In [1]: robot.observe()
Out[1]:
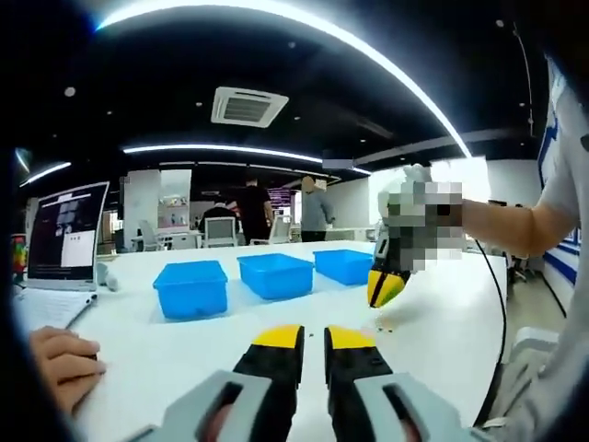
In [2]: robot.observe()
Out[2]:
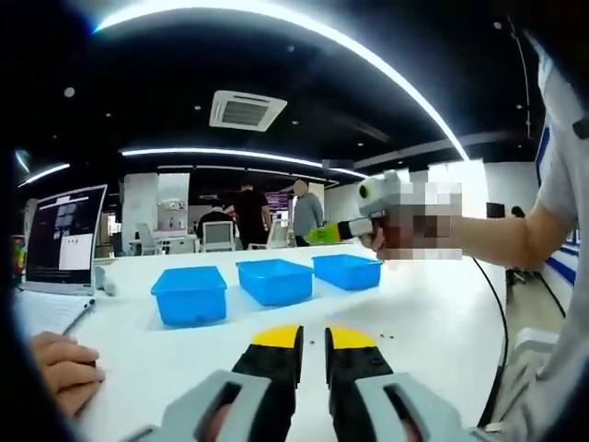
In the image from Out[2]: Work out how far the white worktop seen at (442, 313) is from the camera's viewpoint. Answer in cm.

24.8

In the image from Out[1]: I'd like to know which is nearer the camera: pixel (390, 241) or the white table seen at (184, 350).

white table seen at (184, 350)

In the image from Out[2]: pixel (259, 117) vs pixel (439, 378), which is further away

pixel (259, 117)

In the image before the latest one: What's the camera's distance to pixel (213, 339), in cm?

19.0

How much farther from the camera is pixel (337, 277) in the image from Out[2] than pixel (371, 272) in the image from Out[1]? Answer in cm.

17.8

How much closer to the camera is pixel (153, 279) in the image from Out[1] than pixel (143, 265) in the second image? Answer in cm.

18.0

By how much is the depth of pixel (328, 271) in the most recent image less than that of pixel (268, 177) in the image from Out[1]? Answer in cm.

440.7

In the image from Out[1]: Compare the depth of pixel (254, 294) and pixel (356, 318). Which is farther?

pixel (254, 294)

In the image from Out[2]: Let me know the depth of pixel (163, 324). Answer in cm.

20.9

